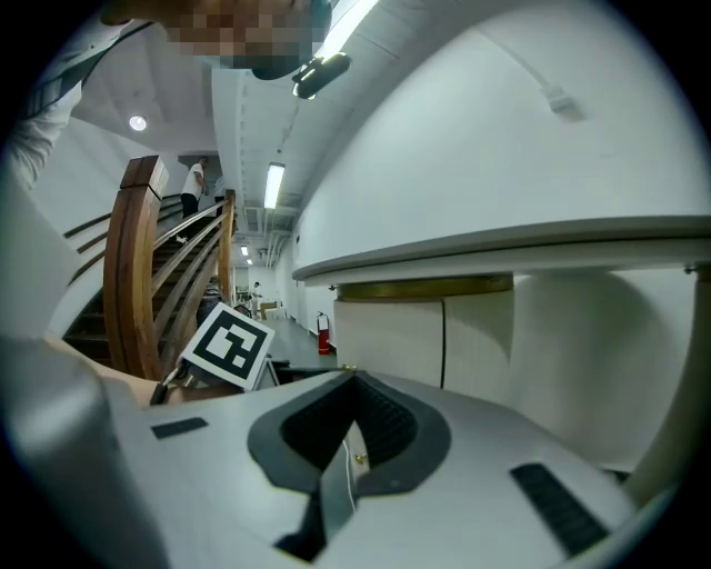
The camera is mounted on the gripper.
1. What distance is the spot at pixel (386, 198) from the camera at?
The spot at pixel (386, 198) sits about 99.5 centimetres away.
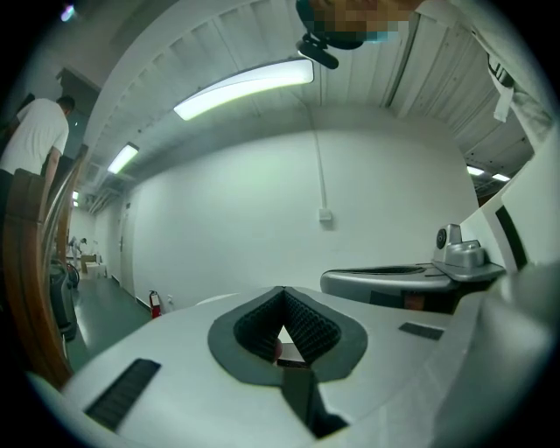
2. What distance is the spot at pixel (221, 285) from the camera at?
The spot at pixel (221, 285) sits about 108.9 centimetres away.
